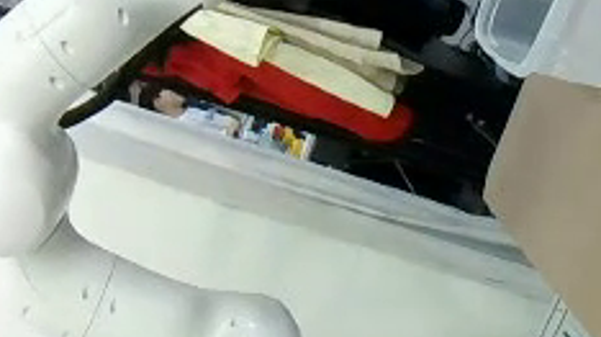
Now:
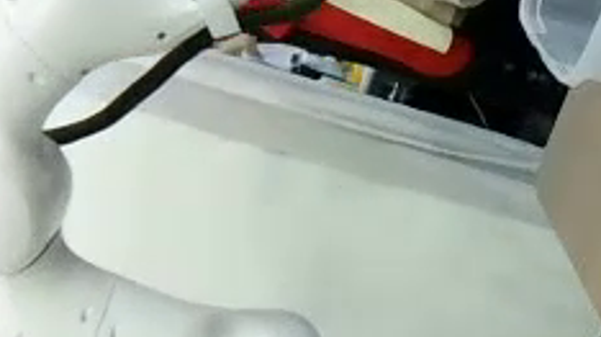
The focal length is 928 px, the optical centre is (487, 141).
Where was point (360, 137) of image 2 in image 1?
[304, 198]
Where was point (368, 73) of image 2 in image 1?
[308, 145]
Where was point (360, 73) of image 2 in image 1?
[300, 147]
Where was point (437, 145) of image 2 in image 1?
[372, 208]
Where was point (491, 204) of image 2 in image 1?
[428, 260]
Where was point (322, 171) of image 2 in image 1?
[270, 224]
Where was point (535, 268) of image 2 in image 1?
[470, 321]
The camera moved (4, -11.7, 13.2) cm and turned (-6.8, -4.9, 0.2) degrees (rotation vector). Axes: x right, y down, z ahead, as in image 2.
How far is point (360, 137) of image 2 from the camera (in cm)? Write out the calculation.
Same point in image 1: (304, 198)
Lens distortion: small
Corrected for the turn = (304, 198) rotated by (6.8, 4.9, -0.2) degrees = (385, 88)
Shift in y = 88 - 137 = -49 px
Pixels from centre = 88 - 141 = -53 px
Depth = (focal length * move down - pixels from centre * move ahead) / shift = (928 * (-11.7) - (-53) * 13.2) / (-49) = (-10857.6 - (-699.6)) / (-49) = -10158 / (-49) = 207.3 cm
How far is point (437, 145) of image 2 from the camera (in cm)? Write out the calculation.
Same point in image 1: (372, 208)
Lens distortion: small
Corrected for the turn = (372, 208) rotated by (6.8, 4.9, -0.2) degrees = (452, 98)
Shift in y = 98 - 145 = -47 px
Pixels from centre = 98 - 141 = -43 px
Depth = (focal length * move down - pixels from centre * move ahead) / shift = (928 * (-11.7) - (-43) * 13.2) / (-47) = (-10857.6 - (-567.6)) / (-47) = -10290 / (-47) = 218.9 cm
